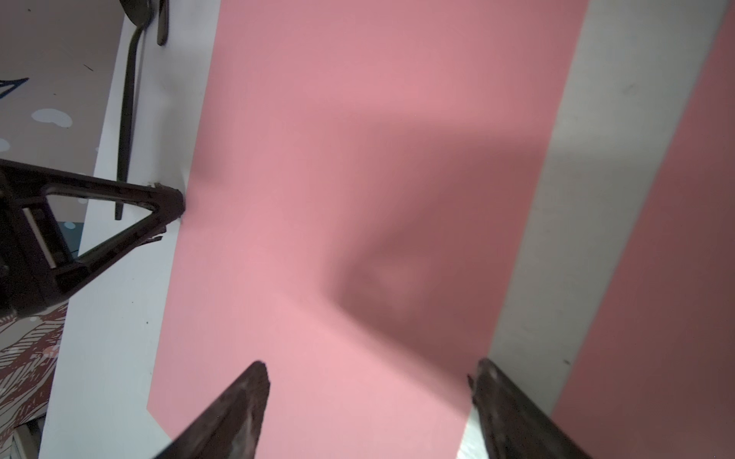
Input: From the camera, how far is pixel x=513, y=343?
Options: 378 millimeters | 92 millimeters | 236 millimeters | 147 millimeters
Output: 92 millimeters
Input: From the camera, how far is pixel x=500, y=217?
Options: 54 millimeters | 165 millimeters | 95 millimeters
Output: 95 millimeters
Input: From the camera, how far is pixel x=474, y=375?
Options: 49 millimeters | 97 millimeters
Output: 97 millimeters
Input: From the camera, how far is pixel x=347, y=183?
Options: 123 millimeters | 61 millimeters
Output: 123 millimeters
